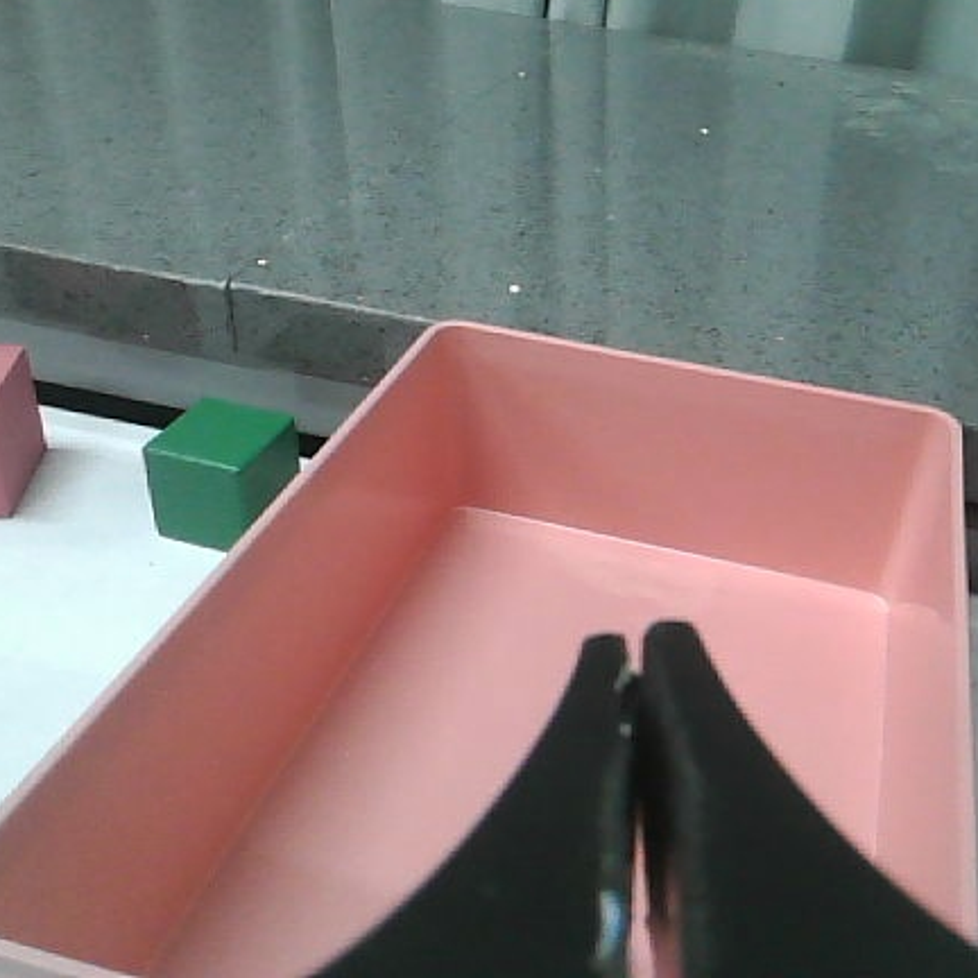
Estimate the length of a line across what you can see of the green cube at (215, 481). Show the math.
Real size ≈ 6.7 cm
Edges: (201, 545), (233, 404)
Size in pixels = √((233 - 201)² + (545 - 404)²) = 145 px
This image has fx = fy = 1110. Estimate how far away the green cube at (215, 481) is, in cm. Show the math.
Depth = focal length · real size / size in pixels = 1110 · 6.7 / 145 = 51.3 cm
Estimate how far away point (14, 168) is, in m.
0.63
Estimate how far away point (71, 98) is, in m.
0.75
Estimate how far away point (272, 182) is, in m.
0.66
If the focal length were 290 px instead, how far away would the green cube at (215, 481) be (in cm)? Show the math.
Depth = focal length · real size / size in pixels = 290 · 6.7 / 145 = 13.4 cm
